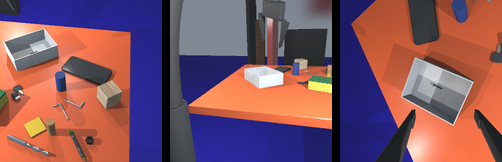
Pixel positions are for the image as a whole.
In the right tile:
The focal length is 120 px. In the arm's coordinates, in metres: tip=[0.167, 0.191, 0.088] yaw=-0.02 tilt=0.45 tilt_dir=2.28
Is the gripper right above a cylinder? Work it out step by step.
Cylinder: pixel (460, 10)
Spot straight below the gripper: (460, 94)
Offset right in the image ≈ 0.005 m
Offset up in the image ≈ 0.187 m
Image right, in the arm's axes = (cos(yaw), sin(yaw)) = (cos(-0.02), sin(-0.02)) = (1.000, -0.020)
Image up, in the arm's axes = (-sin(yaw), cos(yaw)) = (0.020, 1.000)
Move = offset right · image right + offset up · image up = 0.005 · (1.000, -0.020) + 0.187 · (0.020, 1.000) = (0.009, 0.187) m
New position = tip + move = (0.167, 0.191) + (0.009, 0.187) = (0.176, 0.378) m
Length of the move = √(0.009² + 0.187²) = 0.187 m
Lined up (within 0.02 m)? 0.187 ≥ 0.02, so no
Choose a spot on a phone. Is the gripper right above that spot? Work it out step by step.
Phone: pixel (423, 21)
Spot straight below the gripper: (460, 94)
Offset right in the image ≈ -0.102 m
Offset up in the image ≈ 0.200 m
Image right, in the arm's axes = (cos(yaw), sin(yaw)) = (cos(-0.02), sin(-0.02)) = (1.000, -0.020)
Image up, in the arm's axes = (-sin(yaw), cos(yaw)) = (0.020, 1.000)
Move = offset right · image right + offset up · image up = -0.102 · (1.000, -0.020) + 0.200 · (0.020, 1.000) = (-0.098, 0.202) m
New position = tip + move = (0.167, 0.191) + (-0.098, 0.202) = (0.069, 0.393) m
Length of the move = √((-0.098)² + 0.202²) = 0.225 m
Lined up (within 0.02 m)? 0.225 ≥ 0.02, so no
